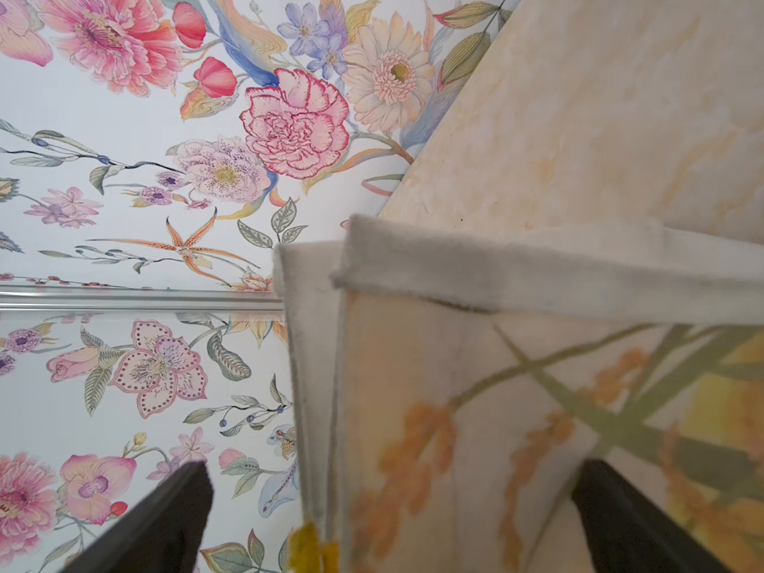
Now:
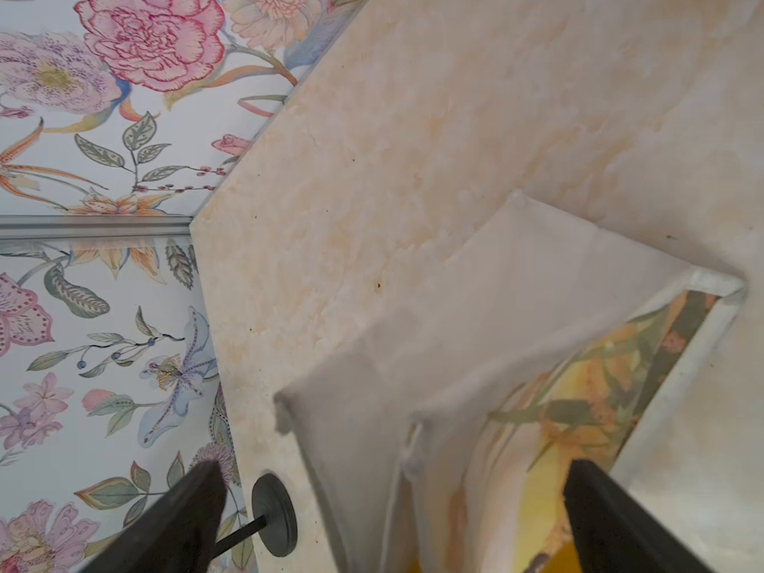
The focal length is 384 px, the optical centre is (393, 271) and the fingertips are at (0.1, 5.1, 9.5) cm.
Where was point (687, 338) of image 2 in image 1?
out of view
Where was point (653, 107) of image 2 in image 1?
out of view
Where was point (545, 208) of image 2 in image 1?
[693, 236]
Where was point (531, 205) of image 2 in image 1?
[672, 235]
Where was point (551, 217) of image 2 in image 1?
[700, 244]
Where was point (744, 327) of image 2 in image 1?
out of view
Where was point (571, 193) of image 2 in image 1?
[735, 214]
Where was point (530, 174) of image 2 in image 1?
[668, 200]
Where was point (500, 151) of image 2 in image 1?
[625, 180]
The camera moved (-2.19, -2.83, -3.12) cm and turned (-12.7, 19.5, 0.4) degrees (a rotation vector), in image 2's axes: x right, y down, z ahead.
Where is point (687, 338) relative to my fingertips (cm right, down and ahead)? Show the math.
Same point in image 1: out of view, so can't triangulate
Depth by eye ≈ 22.8 cm
Right of the camera ≈ 17.5 cm
Down from the camera ≈ 3.7 cm
From the fingertips = (right, down, depth) - fingertips = (17.5, 3.7, 22.8) - (0.1, 5.1, 9.5) = (17.4, -1.4, 13.3) cm
If I closed now, would that point be between the fingertips? no
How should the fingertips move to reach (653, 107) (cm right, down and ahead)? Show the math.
Same point in image 1: out of view, so can't triangulate
Depth by eye ≈ 23.7 cm
Right of the camera ≈ 16.1 cm
Down from the camera ≈ -9.4 cm
From the fingertips = (right, down, depth) - fingertips = (16.1, -9.4, 23.7) - (0.1, 5.1, 9.5) = (16.0, -14.5, 14.2) cm
If I closed now, would that point be between the fingertips? no
